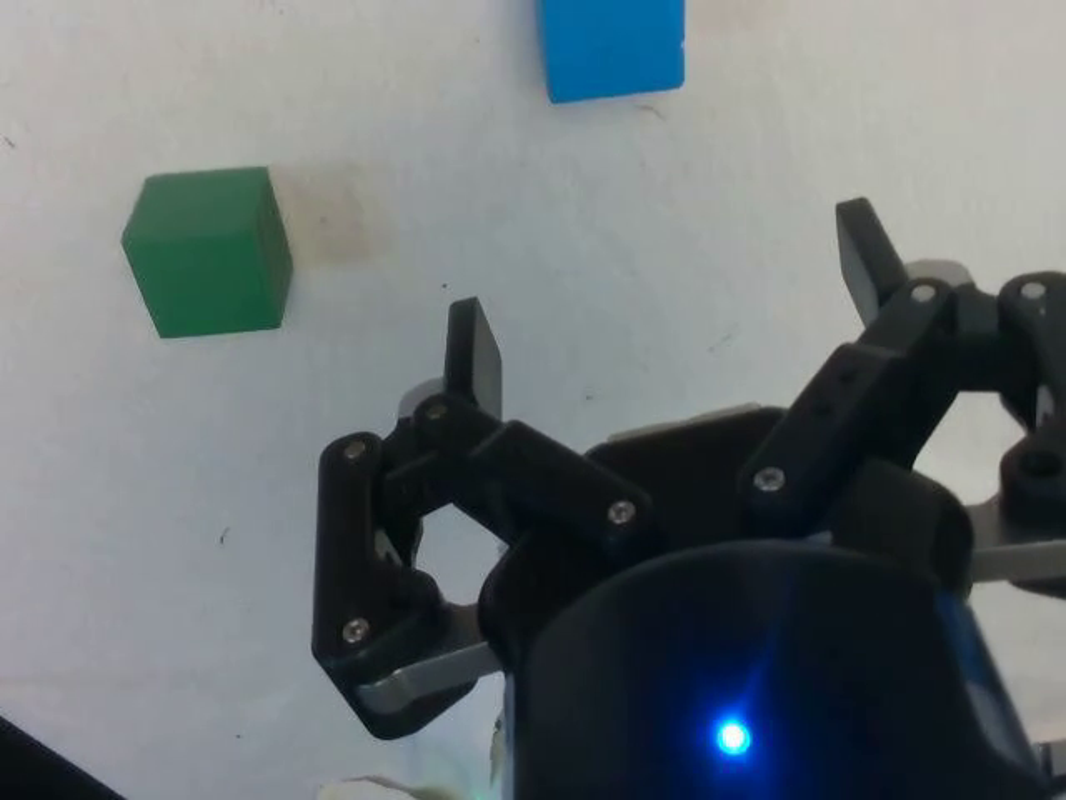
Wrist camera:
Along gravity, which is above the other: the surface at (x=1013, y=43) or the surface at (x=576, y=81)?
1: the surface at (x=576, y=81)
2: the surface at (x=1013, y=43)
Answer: 1
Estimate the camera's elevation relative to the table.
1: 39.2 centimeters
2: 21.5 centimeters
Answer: 1
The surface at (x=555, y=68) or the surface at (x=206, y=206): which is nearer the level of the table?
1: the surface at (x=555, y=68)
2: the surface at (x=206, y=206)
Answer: 2
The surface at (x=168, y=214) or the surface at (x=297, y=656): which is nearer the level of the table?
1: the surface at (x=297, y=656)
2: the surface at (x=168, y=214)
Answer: 1
